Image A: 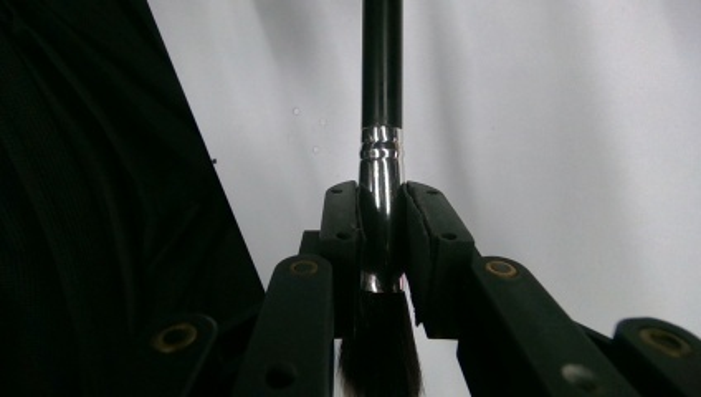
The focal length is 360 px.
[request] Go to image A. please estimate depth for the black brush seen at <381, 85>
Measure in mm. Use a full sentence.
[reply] From the lens, the black brush seen at <381, 85> is about 92 mm away.
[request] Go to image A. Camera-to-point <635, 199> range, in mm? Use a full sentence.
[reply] Point <635, 199> has a depth from the camera of 180 mm.
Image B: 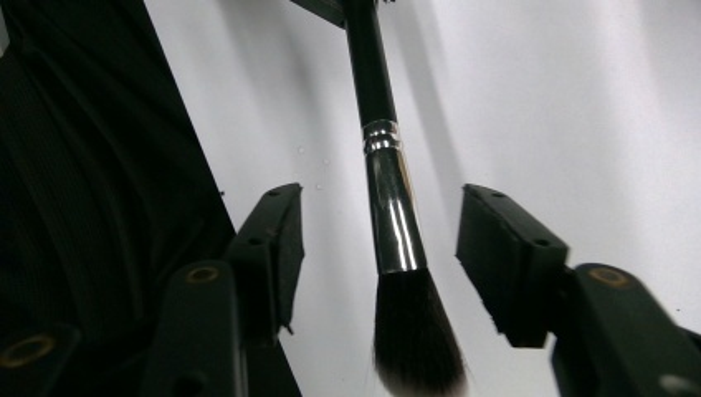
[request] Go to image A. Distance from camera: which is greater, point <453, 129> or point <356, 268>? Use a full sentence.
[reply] Out of point <453, 129> and point <356, 268>, the one further from the camera is point <453, 129>.
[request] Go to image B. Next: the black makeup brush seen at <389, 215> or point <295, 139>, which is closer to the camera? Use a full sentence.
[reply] In the depth comparison of the black makeup brush seen at <389, 215> and point <295, 139>, the closer one is the black makeup brush seen at <389, 215>.
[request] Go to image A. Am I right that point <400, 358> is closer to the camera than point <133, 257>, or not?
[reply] Yep.
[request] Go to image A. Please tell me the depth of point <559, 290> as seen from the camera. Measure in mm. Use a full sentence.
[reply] Point <559, 290> lies at roughly 190 mm from the camera.
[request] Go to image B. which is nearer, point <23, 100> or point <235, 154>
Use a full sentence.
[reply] Point <23, 100> and point <235, 154> differ in depth, and the closer of them is point <235, 154>.
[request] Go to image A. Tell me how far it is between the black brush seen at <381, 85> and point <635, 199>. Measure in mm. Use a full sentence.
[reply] As the crow flies, the black brush seen at <381, 85> to point <635, 199> is 165 mm.
